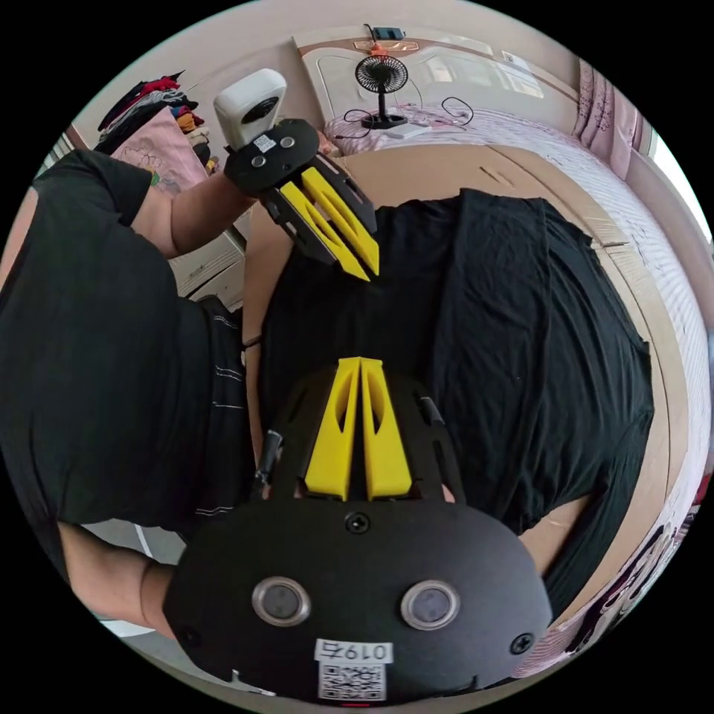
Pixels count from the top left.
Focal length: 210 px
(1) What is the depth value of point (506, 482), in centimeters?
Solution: about 20.6 centimeters
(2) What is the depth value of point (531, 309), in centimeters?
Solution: about 26.8 centimeters
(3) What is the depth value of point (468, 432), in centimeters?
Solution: about 24.0 centimeters
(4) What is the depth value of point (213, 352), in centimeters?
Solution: about 33.8 centimeters
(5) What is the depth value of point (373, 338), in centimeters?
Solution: about 30.4 centimeters
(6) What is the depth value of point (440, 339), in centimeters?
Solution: about 28.3 centimeters
